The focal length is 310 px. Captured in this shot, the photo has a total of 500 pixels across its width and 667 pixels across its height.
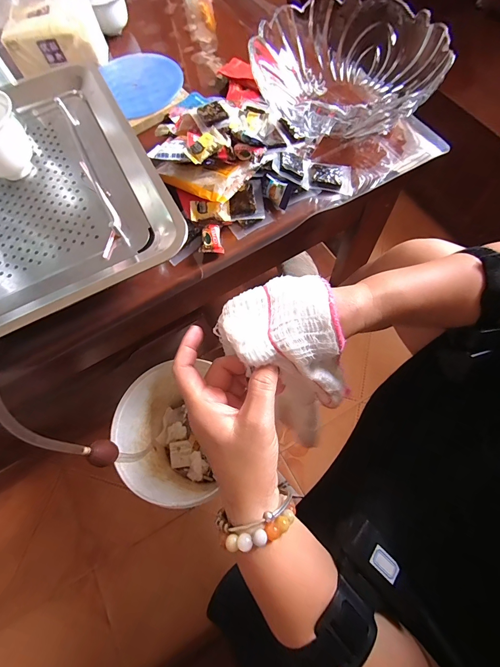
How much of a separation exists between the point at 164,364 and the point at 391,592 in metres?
0.52

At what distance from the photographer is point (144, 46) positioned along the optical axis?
0.65 m

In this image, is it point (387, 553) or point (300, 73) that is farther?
point (300, 73)

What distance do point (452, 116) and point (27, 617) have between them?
5.281 feet

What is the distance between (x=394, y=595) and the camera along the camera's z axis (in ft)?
0.77

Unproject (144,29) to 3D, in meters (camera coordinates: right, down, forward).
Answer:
(-0.218, -0.637, 0.645)

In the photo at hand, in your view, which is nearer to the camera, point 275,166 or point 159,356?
point 275,166

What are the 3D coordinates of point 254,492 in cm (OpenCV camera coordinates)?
(0.4, 10.8, 21.2)

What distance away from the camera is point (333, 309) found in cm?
23.8

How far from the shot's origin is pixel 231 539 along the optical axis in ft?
0.69

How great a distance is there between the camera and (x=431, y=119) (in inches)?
31.30

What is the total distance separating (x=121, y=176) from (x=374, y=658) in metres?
0.52

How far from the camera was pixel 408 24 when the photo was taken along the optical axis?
40.0 cm

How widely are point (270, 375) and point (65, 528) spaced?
0.87m

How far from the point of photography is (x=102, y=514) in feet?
2.59

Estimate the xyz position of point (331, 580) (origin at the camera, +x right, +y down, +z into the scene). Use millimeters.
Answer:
(61, 181, 227)

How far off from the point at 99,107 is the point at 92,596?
3.151ft

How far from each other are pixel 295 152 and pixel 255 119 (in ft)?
0.23

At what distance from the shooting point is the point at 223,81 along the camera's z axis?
0.52m

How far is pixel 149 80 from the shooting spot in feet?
1.67

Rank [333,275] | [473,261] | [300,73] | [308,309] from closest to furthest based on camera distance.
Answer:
[308,309] → [473,261] → [300,73] → [333,275]

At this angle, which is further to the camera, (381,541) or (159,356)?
(159,356)

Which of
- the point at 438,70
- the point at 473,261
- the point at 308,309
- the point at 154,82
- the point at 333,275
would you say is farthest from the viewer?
the point at 333,275
